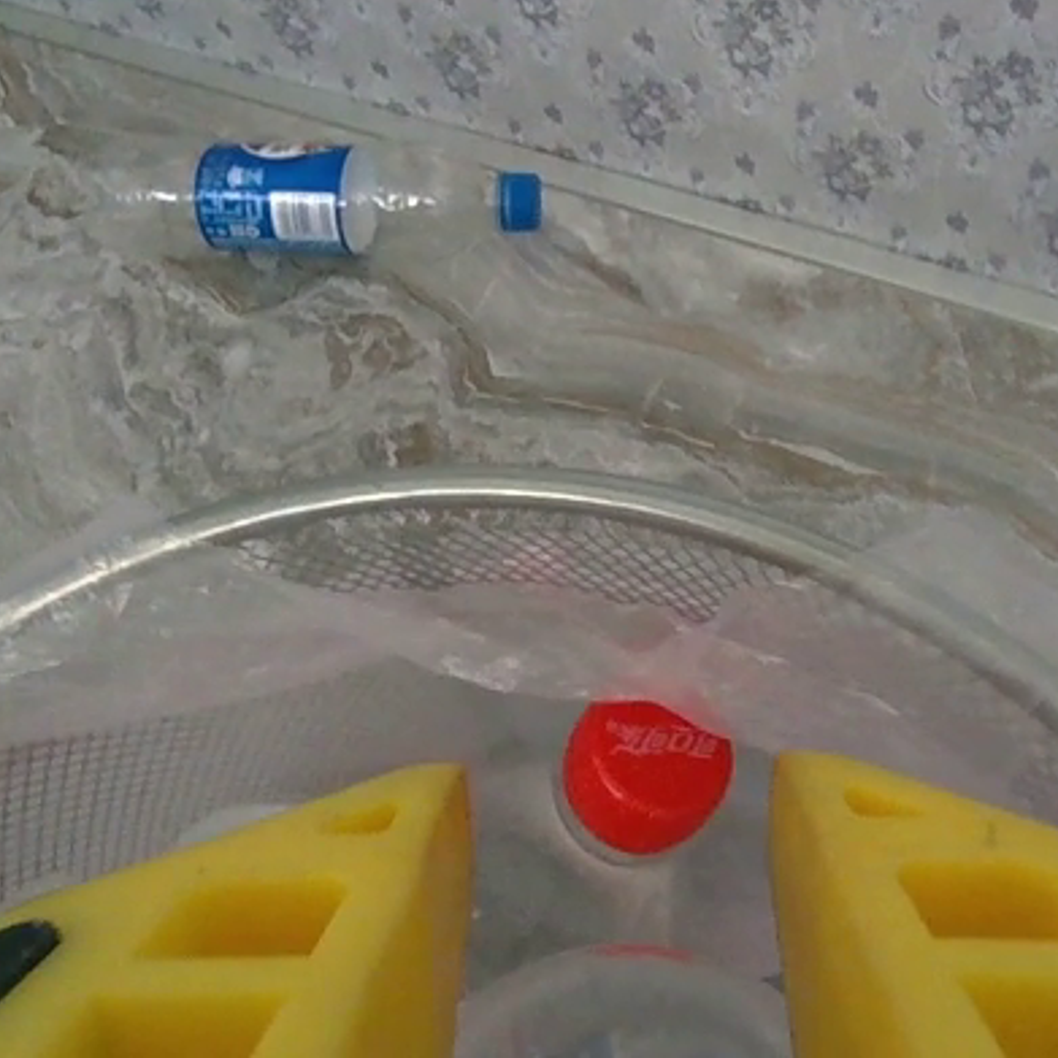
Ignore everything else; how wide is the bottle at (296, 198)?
Roughly 2.2 in.
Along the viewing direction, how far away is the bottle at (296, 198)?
Roughly 20.7 in.
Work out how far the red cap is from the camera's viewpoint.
Roughly 7.5 in.
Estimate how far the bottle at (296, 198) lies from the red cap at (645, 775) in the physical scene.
Roughly 16.1 in.
